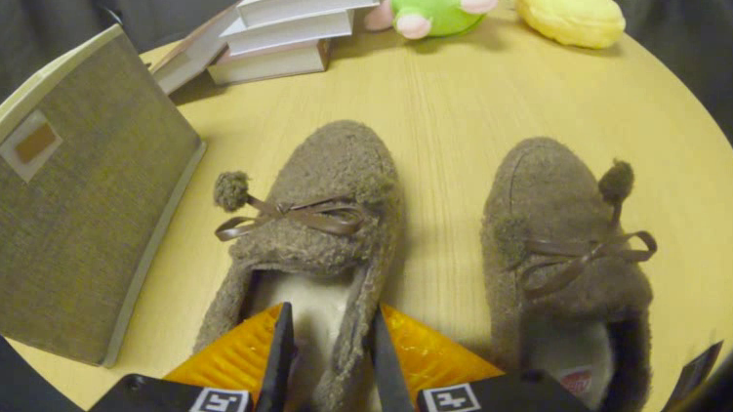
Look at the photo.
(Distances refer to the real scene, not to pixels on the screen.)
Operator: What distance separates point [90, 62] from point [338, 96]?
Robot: It comes to 248 millimeters.
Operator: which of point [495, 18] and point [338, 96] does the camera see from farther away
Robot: Looks like point [495, 18].
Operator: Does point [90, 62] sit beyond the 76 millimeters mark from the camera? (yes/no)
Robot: yes
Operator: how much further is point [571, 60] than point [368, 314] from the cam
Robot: Around 171 millimeters, I think.
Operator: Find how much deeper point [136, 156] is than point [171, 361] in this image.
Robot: Roughly 38 millimeters.
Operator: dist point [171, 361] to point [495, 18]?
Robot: Somewhere around 618 millimeters.
